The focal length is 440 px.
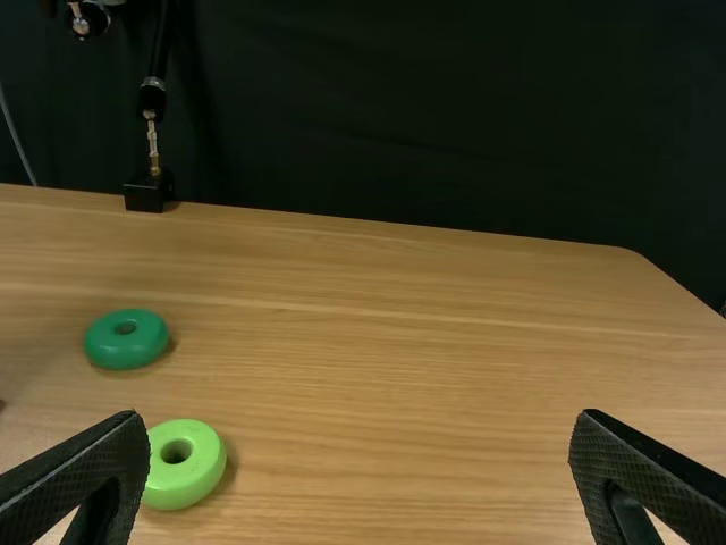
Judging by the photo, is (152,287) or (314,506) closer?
(314,506)

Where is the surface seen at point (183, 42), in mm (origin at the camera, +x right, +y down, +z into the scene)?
(-243, -327, 615)

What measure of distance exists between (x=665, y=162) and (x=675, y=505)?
0.774 m

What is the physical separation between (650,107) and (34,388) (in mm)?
801

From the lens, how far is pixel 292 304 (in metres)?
0.425

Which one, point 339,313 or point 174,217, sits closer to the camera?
point 339,313

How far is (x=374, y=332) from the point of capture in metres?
0.402

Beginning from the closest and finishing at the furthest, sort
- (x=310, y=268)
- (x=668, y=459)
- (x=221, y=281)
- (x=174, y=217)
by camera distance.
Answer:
(x=668, y=459) → (x=221, y=281) → (x=310, y=268) → (x=174, y=217)

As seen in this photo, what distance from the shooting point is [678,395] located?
0.378 m

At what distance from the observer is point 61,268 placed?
0.429m

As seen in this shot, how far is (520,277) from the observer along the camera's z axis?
1.753 ft

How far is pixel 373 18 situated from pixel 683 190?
1.802ft

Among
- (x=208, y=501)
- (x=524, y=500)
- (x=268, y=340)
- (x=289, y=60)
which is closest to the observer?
(x=208, y=501)

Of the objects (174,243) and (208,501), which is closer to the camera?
(208,501)

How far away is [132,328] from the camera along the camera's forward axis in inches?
13.48

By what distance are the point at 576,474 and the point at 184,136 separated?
706 millimetres

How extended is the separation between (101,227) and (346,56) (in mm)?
395

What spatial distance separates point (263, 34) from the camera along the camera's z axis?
0.608m

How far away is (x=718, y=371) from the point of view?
1.368ft

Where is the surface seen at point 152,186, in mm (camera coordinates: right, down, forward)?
(-258, -111, 555)

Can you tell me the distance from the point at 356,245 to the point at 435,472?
1.059 feet

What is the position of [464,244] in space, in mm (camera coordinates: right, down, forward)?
(148, -41, 601)

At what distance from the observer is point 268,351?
1.187ft
